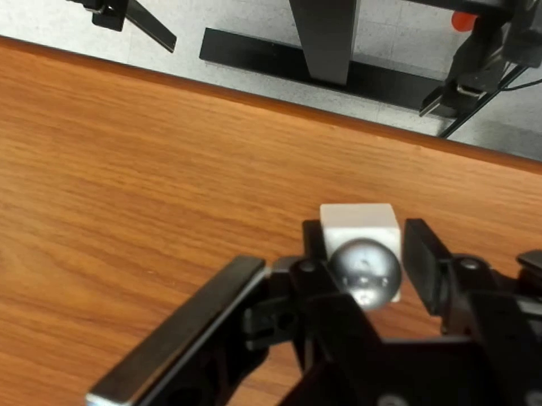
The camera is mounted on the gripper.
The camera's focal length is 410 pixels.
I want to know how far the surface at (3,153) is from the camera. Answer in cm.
25.8
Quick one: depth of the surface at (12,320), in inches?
10.4
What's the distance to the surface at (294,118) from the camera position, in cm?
22.9
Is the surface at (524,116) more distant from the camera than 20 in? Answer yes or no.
Yes.
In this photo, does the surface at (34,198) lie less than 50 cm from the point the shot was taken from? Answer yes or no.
Yes.
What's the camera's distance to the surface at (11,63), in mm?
253
